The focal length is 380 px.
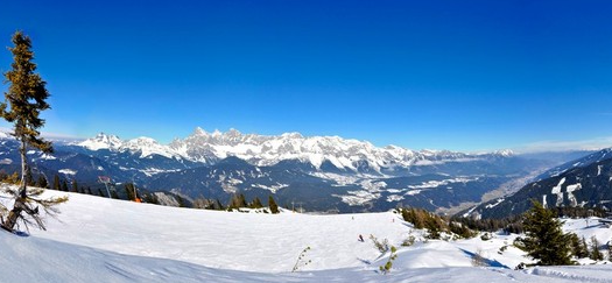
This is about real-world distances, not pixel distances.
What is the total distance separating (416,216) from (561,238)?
149ft

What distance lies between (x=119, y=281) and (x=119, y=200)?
45.3 meters

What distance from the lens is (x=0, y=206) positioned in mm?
13210

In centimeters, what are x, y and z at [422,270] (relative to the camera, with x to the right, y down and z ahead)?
(350, 391, 1162)

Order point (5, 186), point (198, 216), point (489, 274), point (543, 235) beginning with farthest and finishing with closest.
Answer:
point (198, 216) → point (543, 235) → point (5, 186) → point (489, 274)

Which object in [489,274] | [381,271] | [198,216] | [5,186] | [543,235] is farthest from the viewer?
[198,216]

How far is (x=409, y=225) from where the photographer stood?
6410 centimetres

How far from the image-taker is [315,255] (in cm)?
2751

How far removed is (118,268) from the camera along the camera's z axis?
699cm

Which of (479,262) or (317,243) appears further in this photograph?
(317,243)

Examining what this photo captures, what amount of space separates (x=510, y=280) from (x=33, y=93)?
1884 cm

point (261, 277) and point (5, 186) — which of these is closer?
point (261, 277)

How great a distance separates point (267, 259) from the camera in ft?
81.1

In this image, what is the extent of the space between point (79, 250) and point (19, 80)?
11711 mm

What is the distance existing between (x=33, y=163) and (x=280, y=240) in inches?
870

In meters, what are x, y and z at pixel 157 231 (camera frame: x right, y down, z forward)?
(-12.66, 7.67, 31.60)

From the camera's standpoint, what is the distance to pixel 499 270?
10.8 m

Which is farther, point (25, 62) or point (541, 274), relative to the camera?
point (25, 62)

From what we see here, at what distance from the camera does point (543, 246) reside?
30.9 m

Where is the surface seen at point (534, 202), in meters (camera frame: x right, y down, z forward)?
(18.89, 5.03, 32.28)

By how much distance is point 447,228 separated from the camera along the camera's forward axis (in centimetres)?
8169

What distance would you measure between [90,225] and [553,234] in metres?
36.5

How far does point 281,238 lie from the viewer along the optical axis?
35.0 meters
